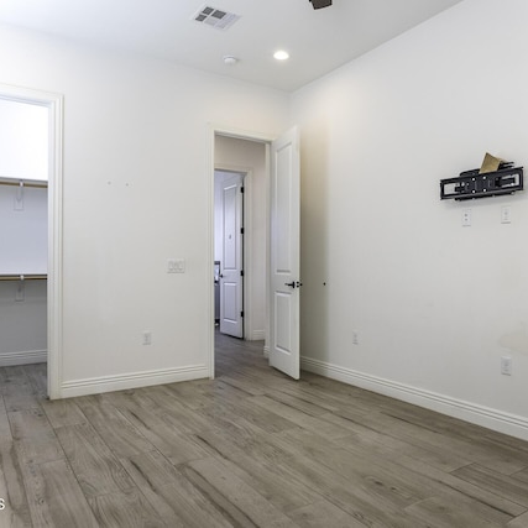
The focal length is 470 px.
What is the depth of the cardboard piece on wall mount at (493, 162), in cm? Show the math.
Endpoints: (488, 152), (481, 173)
Actual span ≈ 14.3 cm
Apparent span = sqrt((488 - 481)^2 + (173 - 152)^2) = 22 px
Depth = focal length * actual span / apparent span = 470 * 14.3 / 22 = 305.5 cm
